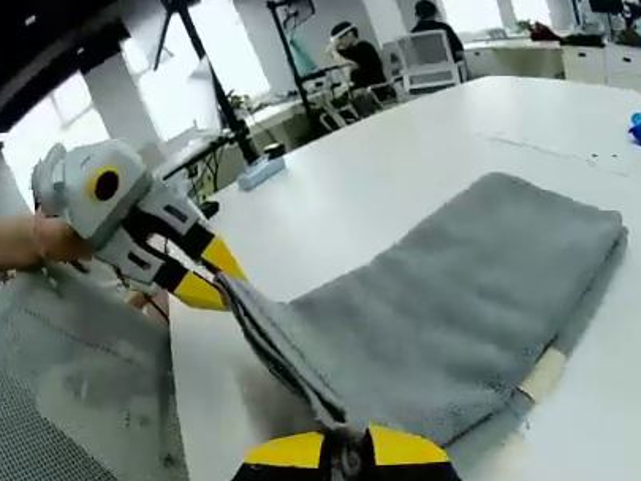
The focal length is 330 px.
1. quick q: the spot at pixel (x=141, y=119) under 2 m from the cam? Answer yes or no.
No.
2. How big is the depth gap between the spot at pixel (x=356, y=113) and the spot at pixel (x=190, y=336)?
By about 2.12 m.
3. Distance from camera to the spot at pixel (x=516, y=54): does it exceed 4 m? Answer yes or no.
No.
4. Which one is closer up, the spot at pixel (x=531, y=168) or the spot at pixel (x=521, y=51)?
I'd say the spot at pixel (x=531, y=168).
